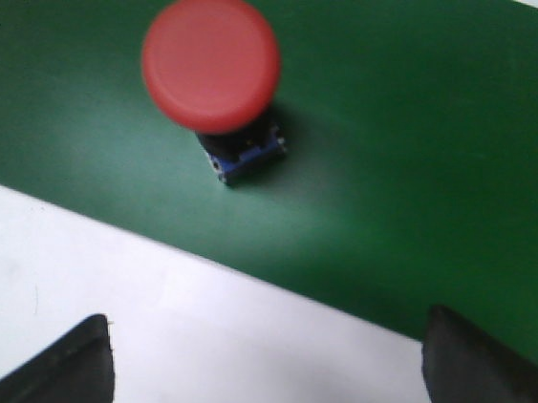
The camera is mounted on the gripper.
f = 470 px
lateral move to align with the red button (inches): left by 0.7
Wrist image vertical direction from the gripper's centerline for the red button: up
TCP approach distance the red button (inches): 1.5
